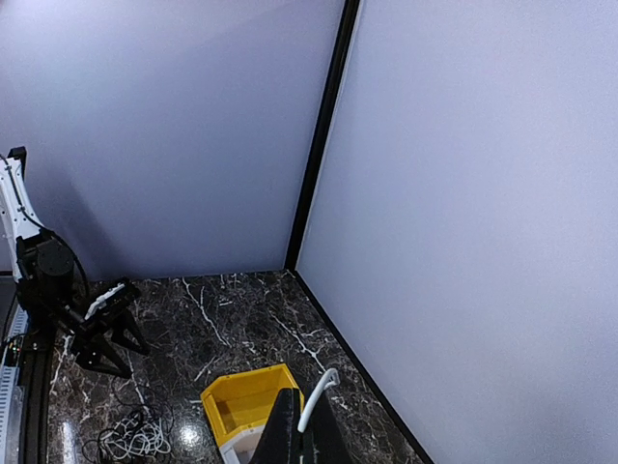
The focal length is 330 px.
Straight-line distance, the surface at (95, 303) to the surface at (131, 45): 0.571 metres.
Seen from the camera, the surface at (229, 187) lies at a depth of 0.909 metres.
Taking depth into account, the surface at (394, 394) and the surface at (273, 73) are 0.850 metres apart.
The segment joining the surface at (79, 397) and the surface at (229, 187) has a length of 0.657 metres.
As far as I can tell, the surface at (95, 303) is 0.417 metres from the camera.
